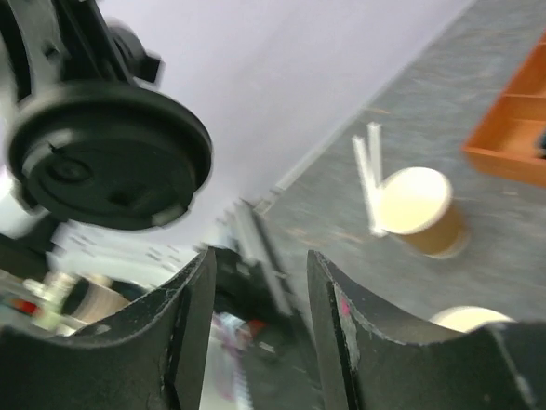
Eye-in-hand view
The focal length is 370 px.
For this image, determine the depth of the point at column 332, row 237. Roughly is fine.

Looks like 61 cm.

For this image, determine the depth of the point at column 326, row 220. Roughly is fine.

Looks like 64 cm.

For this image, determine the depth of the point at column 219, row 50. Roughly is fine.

Looks like 69 cm.

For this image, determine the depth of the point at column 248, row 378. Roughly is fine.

Looks like 56 cm.

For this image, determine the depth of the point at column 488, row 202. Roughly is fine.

Looks like 46 cm.

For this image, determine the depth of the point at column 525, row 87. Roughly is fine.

Looks like 48 cm.

